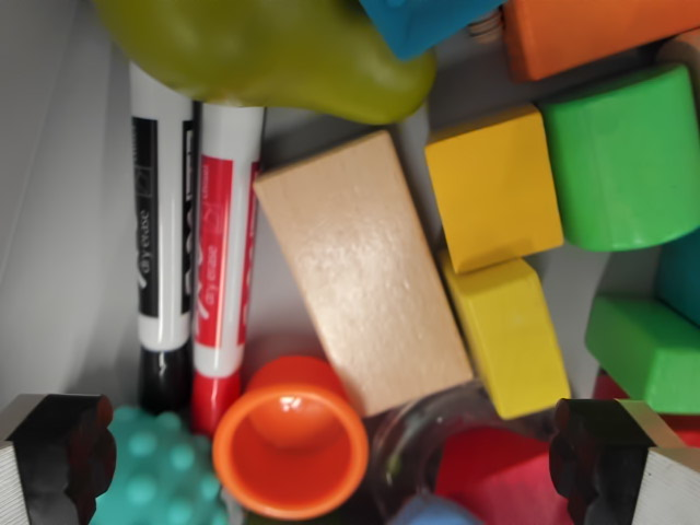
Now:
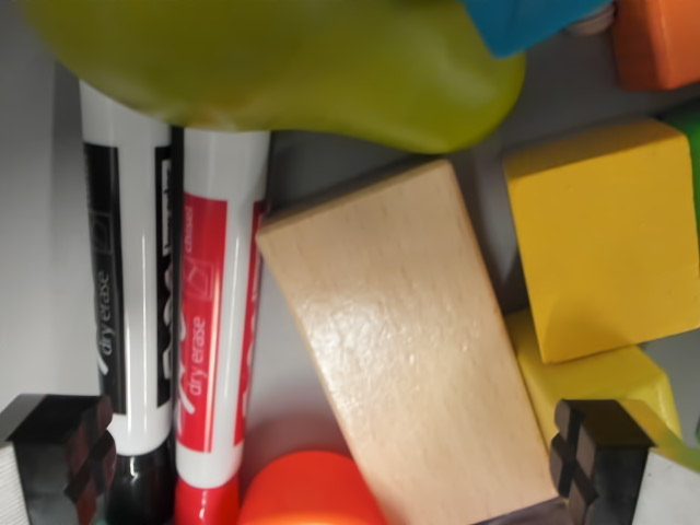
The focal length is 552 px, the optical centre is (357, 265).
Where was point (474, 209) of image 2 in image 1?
[412, 170]
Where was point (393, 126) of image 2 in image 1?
[345, 105]
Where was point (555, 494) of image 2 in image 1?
[470, 377]
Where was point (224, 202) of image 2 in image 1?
[231, 162]
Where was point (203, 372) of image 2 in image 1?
[216, 287]
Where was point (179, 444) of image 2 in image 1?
[197, 344]
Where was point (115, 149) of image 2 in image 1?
[155, 121]
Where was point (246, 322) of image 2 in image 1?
[246, 252]
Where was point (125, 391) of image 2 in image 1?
[158, 300]
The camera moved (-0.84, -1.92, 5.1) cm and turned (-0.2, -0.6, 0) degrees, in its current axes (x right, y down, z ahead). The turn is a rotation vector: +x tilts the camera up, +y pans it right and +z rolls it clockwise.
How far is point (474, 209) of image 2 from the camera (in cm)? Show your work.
In image 1: (412, 170)
Lens distortion: small
Without the rotation = (412, 170) rotated by (0.2, 0.6, 0) degrees = (418, 168)
Shift in x = 418 - 474 = -56 px
Pixels from centre = 418 - 357 = 61 px
Depth = (focal length * move right - pixels from centre * move ahead) / shift = (552 * (-0.84) - 61 * 5.1) / (-56) = (-463.68 - 311.1) / (-56) = -774.78 / (-56) = 13.8 cm
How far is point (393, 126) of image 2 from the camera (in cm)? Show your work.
In image 1: (345, 105)
Lens distortion: small
Without the rotation = (345, 105) rotated by (0.2, 0.6, 0) degrees = (351, 103)
Shift in x = 351 - 393 = -42 px
Pixels from centre = 351 - 357 = -6 px
Depth = (focal length * move right - pixels from centre * move ahead) / shift = (552 * (-0.84) - (-6) * 5.1) / (-42) = (-463.68 - (-30.6)) / (-42) = -433.08 / (-42) = 10.3 cm
